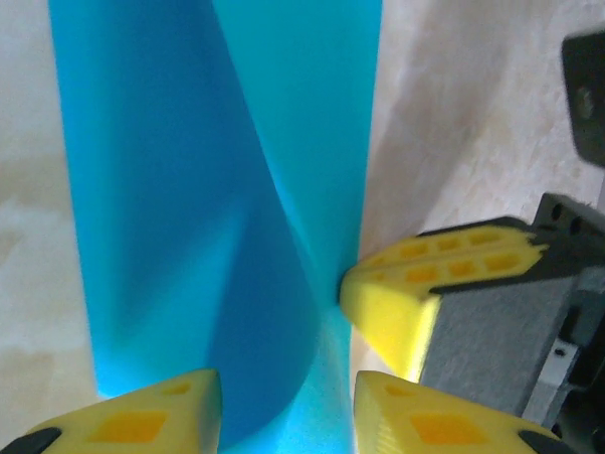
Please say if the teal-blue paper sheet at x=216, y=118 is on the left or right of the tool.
left
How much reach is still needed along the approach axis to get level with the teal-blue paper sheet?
3.1 cm
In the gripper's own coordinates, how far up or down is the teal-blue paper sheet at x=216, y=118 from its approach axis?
5.7 cm up
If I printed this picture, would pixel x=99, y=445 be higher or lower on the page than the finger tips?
lower
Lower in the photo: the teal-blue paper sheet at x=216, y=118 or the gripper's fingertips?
the gripper's fingertips
